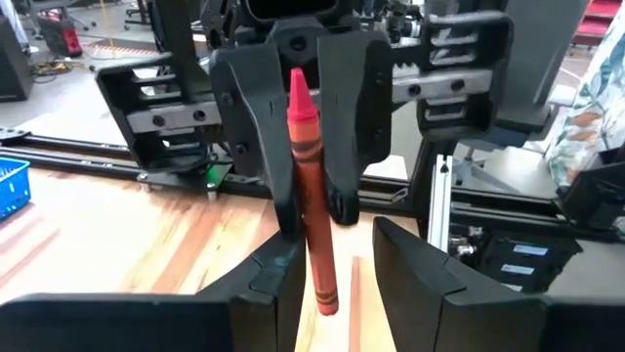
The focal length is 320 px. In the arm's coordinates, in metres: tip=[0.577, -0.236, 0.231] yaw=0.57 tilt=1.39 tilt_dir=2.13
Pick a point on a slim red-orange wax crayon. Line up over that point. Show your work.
Slim red-orange wax crayon: pixel (312, 196)
Spot straight below the gripper: (343, 233)
Offset right in the picture ≈ -0.012 m
Offset up in the picture ≈ -0.006 m, after correcting for the viewing angle (in raw pixels, the point is above the landing spot)
Picture right, in the arm's axes = (cos(yaw), sin(yaw)) = (cos(0.57), sin(0.57)) = (0.842, 0.540)
Picture up, in the arm's axes = (-sin(yaw), cos(yaw)) = (-0.540, 0.842)
Move = offset right · picture right + offset up · picture up = -0.012 · (0.842, 0.540) + (-0.006) · (-0.540, 0.842) = (-0.007, -0.012) m
Goal = tip + move = (0.577, -0.236) + (-0.007, -0.012) = (0.570, -0.248) m
Distance to move = √((-0.007)² + (-0.012)²) = 0.014 m
Lined up before the move (within 0.02 m)? 0.014 < 0.02, so yes
